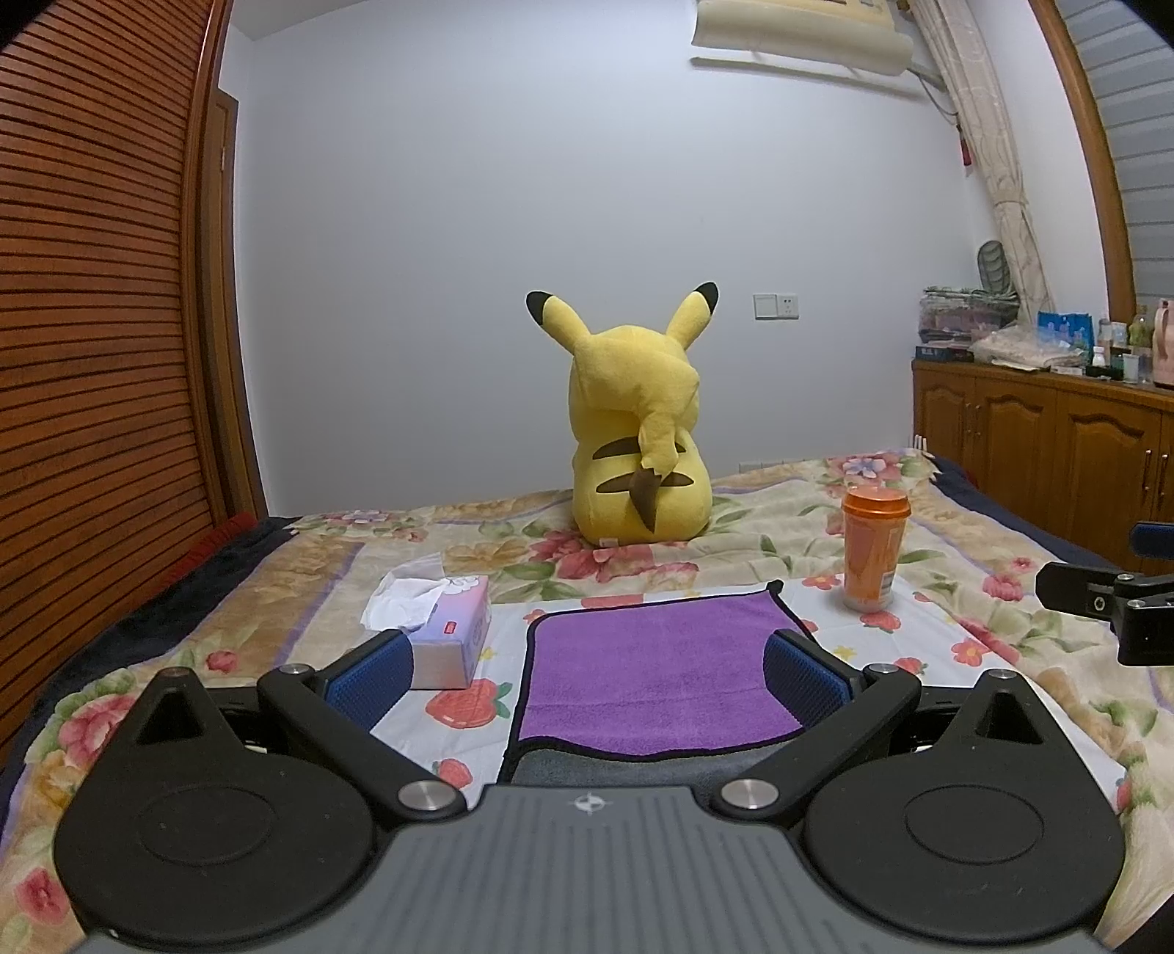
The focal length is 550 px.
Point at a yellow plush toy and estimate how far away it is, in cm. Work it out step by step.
Pixel: (639, 434)
Opposite edges: (623, 325), (633, 543)
Span in pixels = √((633 − 623)² + (543 − 325)²) = 218 px
Physical span ≈ 36.5 cm
Depth = focal length × physical span / span in pixels = 550 × 36.5 / 218 = 92.1 cm
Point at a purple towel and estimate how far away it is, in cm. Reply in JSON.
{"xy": [654, 672], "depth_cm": 50.7}
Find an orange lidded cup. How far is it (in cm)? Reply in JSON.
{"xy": [874, 547], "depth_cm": 55.4}
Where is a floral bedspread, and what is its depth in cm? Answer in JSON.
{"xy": [279, 610], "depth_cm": 67.3}
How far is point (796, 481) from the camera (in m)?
1.132
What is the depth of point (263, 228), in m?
1.615
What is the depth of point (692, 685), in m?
0.483
